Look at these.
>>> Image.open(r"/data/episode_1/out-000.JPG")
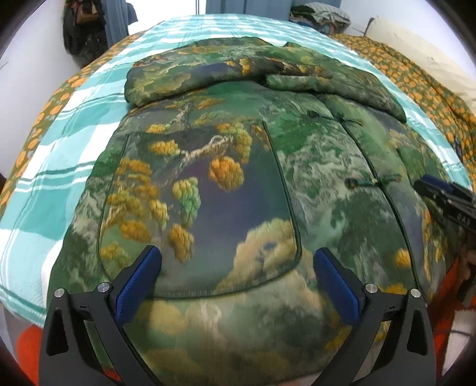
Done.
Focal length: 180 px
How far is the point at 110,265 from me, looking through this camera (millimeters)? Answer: about 87 mm
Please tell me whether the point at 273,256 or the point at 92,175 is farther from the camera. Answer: the point at 92,175
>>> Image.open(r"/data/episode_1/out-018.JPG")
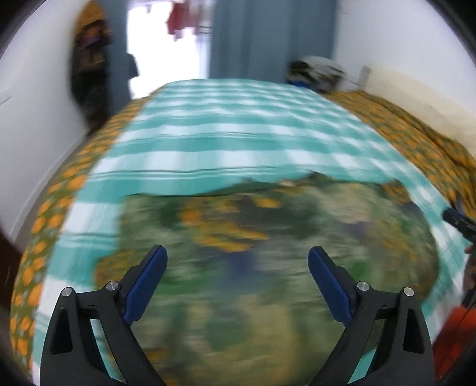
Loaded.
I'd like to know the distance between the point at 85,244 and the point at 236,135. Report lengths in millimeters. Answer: about 456 mm
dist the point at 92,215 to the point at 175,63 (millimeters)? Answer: about 2738 mm
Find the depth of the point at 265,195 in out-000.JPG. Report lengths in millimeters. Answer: about 117 mm
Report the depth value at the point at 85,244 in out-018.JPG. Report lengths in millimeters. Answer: about 217 mm
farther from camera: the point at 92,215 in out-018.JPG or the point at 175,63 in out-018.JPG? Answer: the point at 175,63 in out-018.JPG
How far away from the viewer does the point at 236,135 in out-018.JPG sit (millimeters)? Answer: about 506 mm
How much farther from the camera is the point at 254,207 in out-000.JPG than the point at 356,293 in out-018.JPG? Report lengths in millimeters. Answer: 50 mm
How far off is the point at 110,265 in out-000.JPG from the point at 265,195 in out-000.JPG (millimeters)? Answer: about 109 mm
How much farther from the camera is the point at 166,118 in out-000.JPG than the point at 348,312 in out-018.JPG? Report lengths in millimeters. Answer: 101 mm
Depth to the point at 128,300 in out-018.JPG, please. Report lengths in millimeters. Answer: about 62 mm
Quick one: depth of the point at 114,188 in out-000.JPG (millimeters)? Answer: about 115 mm
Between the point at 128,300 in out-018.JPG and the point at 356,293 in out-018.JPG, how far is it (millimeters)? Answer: about 103 mm
